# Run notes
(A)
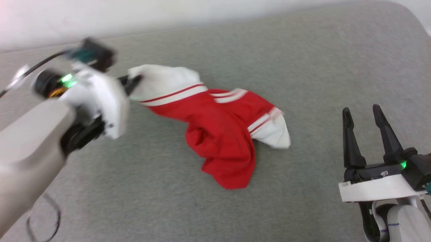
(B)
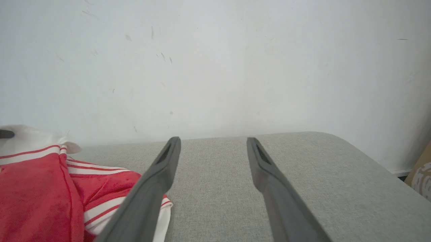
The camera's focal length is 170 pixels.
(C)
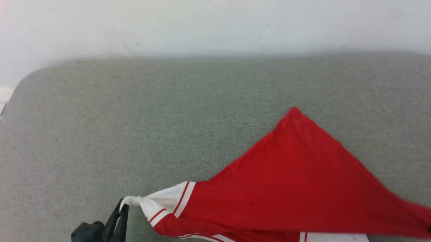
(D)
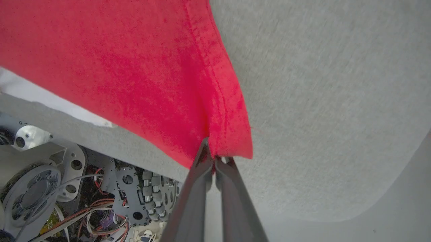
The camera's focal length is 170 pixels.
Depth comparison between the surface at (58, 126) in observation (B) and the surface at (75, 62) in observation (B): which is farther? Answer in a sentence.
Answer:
I think the surface at (58, 126) in observation (B).
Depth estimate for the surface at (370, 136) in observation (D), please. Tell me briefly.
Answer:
Approximately 0.154 m.
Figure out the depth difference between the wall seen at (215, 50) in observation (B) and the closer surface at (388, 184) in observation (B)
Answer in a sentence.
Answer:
It's 0.173 m deeper.
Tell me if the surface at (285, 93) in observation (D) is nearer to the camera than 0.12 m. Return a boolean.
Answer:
False
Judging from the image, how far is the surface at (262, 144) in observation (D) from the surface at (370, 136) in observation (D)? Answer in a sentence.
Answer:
It's about 0.103 m.
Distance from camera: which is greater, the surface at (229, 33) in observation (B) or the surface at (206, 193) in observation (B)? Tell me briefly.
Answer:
The surface at (229, 33) in observation (B), by depth.
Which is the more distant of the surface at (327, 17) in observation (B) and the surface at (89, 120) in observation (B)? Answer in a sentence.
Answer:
That's the surface at (89, 120) in observation (B).
